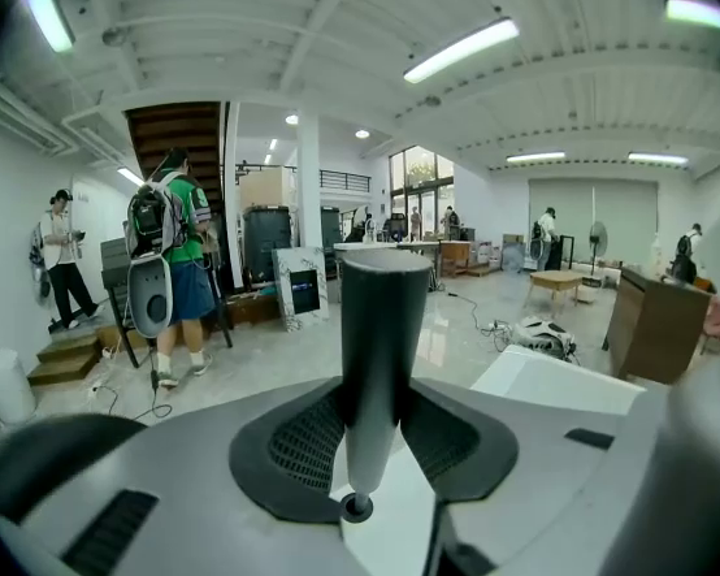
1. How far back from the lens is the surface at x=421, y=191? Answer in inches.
about 246.2 inches
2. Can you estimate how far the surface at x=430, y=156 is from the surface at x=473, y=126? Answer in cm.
about 355.5 centimeters
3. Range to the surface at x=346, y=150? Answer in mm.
about 6670 millimeters
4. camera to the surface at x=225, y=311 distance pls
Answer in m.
about 1.915 meters
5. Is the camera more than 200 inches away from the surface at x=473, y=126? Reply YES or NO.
NO
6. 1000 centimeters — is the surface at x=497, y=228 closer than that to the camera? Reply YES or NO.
YES
